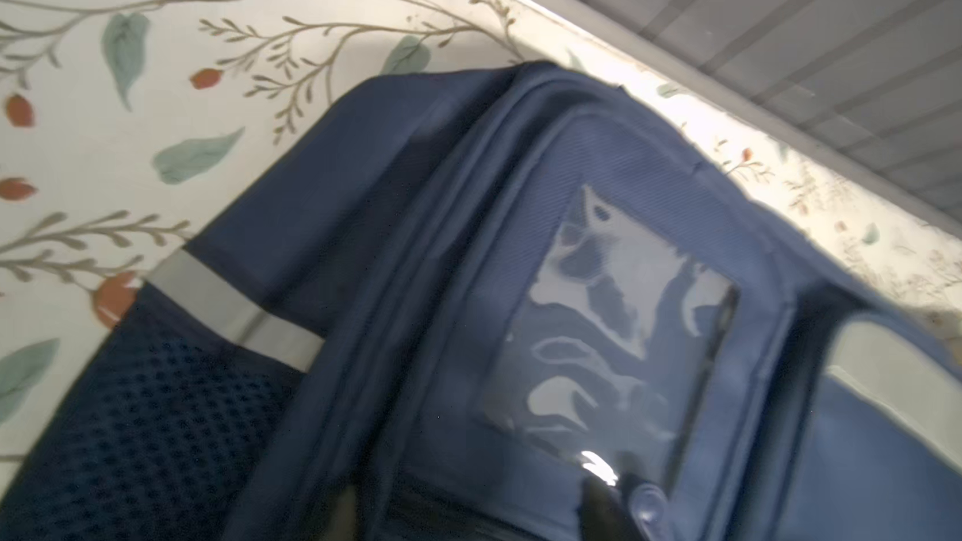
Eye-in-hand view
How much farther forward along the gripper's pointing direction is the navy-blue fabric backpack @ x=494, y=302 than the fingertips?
around 3.1 centimeters

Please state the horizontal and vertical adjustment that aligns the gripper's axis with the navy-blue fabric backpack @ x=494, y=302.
right: 0.9 centimeters, up: 3.4 centimeters

